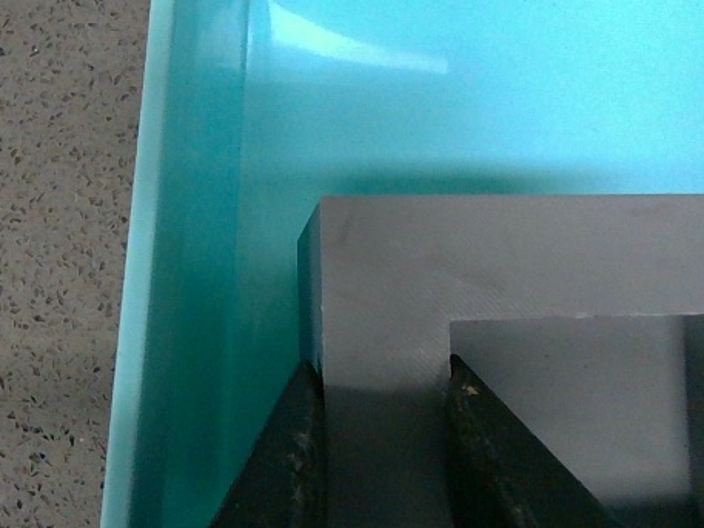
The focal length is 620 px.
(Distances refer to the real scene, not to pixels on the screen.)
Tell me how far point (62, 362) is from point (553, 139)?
17.6 cm

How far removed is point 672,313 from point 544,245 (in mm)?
23

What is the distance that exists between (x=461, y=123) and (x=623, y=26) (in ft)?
0.24

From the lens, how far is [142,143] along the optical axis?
3.58 inches

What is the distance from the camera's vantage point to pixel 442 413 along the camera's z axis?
3.64 inches

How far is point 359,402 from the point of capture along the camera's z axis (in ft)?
0.30

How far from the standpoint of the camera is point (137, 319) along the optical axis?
8.6cm

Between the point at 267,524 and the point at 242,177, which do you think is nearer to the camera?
the point at 267,524

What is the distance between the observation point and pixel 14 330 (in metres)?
0.18

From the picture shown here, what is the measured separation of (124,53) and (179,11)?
0.12m

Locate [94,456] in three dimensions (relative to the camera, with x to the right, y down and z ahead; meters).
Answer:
(-0.075, 0.056, 0.174)

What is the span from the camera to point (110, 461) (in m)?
0.08

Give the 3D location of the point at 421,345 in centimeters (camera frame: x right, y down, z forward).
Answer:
(1.0, 1.2, 9.3)

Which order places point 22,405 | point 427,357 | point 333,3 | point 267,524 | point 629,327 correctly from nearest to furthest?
point 267,524, point 427,357, point 629,327, point 22,405, point 333,3

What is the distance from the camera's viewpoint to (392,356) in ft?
0.30

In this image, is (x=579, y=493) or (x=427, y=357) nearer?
(x=579, y=493)

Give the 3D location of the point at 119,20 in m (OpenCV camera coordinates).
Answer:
(-0.080, -0.084, 0.208)

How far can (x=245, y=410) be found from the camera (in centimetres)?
18.1

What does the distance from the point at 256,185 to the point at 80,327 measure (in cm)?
7.0

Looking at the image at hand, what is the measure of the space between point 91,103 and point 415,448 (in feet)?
0.54

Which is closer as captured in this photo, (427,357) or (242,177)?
(427,357)

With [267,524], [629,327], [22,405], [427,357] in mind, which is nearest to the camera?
[267,524]

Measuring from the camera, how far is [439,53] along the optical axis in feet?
0.71
